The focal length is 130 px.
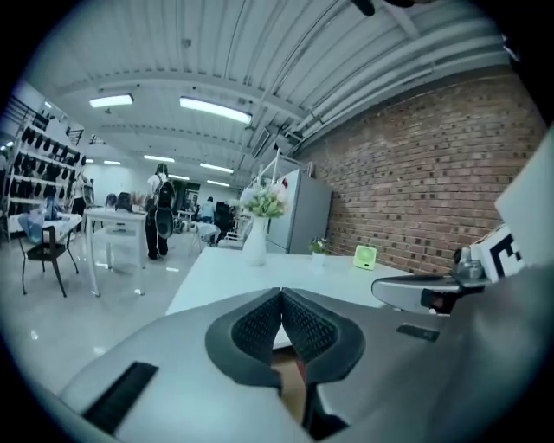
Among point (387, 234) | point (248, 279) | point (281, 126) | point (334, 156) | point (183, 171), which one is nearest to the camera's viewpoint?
point (248, 279)

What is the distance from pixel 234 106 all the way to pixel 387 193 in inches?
107.12

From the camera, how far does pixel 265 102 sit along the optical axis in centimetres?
155.3

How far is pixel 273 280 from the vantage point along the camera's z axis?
44.5 centimetres

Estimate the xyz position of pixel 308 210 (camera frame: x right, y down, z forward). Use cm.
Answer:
(33.4, -12.5, 141.5)

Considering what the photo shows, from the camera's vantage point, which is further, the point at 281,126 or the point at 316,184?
the point at 281,126

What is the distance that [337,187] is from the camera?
1.548 meters

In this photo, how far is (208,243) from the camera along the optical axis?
350.1 centimetres

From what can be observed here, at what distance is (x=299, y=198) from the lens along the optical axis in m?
1.350

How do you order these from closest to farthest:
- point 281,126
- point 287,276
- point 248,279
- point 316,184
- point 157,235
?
point 248,279 < point 287,276 < point 316,184 < point 157,235 < point 281,126

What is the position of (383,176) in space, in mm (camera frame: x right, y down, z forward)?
(1004, -438, 1007)

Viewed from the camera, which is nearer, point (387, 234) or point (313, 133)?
point (387, 234)

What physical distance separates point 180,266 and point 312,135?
3.222m

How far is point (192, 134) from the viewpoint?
2682mm

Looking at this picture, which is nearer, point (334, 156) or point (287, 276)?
point (287, 276)

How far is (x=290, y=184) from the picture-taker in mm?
1410

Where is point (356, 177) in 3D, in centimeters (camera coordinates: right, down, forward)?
(87.5, -49.8, 130.3)

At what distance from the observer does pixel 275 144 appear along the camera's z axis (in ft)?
7.421

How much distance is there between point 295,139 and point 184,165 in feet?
13.609

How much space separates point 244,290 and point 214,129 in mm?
3574

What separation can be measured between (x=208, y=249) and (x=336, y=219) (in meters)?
1.396

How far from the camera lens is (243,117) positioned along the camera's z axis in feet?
5.593

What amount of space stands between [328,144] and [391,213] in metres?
1.386
